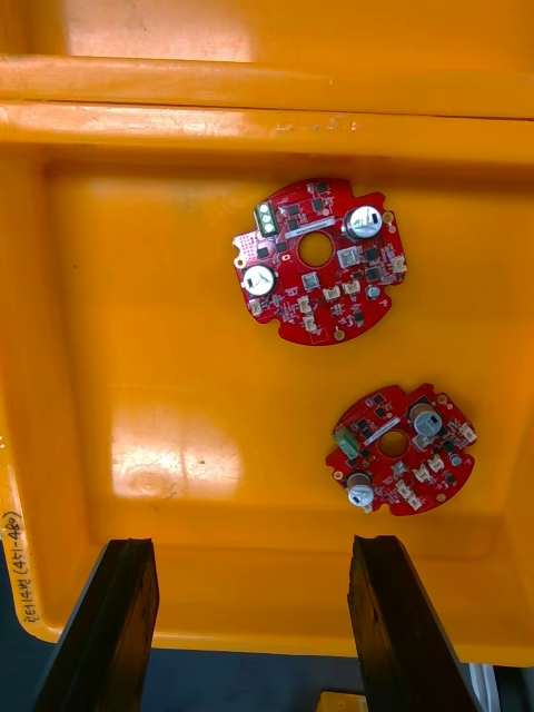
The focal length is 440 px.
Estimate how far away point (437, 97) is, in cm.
16.4
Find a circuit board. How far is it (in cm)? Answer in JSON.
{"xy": [366, 246], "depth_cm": 23.7}
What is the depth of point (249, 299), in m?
0.246
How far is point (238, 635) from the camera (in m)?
0.268
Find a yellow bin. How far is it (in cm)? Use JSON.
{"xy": [130, 362], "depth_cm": 27.5}
